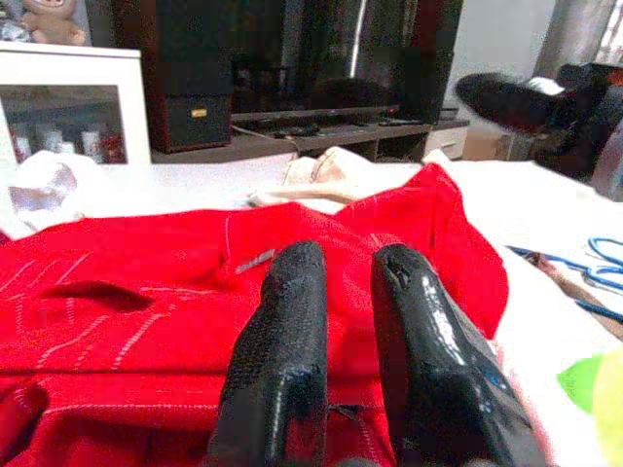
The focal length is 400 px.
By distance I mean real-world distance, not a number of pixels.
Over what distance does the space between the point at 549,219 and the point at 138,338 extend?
0.48m

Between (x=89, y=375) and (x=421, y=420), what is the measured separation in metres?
0.11

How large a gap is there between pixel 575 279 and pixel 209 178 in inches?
20.32

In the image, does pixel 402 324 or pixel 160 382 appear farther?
pixel 160 382

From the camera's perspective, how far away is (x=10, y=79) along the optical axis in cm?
85.0

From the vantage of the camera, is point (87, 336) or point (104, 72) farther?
point (104, 72)

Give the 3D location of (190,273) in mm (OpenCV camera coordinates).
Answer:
(-60, 19, 190)

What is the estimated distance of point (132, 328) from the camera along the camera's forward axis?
5.34 inches

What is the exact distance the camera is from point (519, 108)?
216 mm

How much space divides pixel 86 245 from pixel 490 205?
45.8 cm

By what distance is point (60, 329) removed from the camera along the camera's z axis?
0.14m

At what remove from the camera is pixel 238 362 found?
0.06 m

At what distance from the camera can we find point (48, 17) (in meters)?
1.09

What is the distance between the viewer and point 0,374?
124 millimetres

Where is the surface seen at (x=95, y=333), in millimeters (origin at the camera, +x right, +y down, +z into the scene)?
(-76, 34, 136)

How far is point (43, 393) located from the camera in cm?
11.8

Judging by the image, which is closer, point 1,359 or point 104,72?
point 1,359

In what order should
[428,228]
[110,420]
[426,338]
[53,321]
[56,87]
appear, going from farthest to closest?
1. [56,87]
2. [428,228]
3. [53,321]
4. [110,420]
5. [426,338]

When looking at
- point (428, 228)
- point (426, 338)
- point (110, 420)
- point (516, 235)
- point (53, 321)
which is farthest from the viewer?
point (516, 235)

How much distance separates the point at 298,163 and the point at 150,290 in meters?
0.45

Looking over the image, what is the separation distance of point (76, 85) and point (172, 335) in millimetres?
1043

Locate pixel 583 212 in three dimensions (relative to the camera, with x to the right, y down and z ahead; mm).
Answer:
(347, -29, 511)

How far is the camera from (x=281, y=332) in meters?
0.07
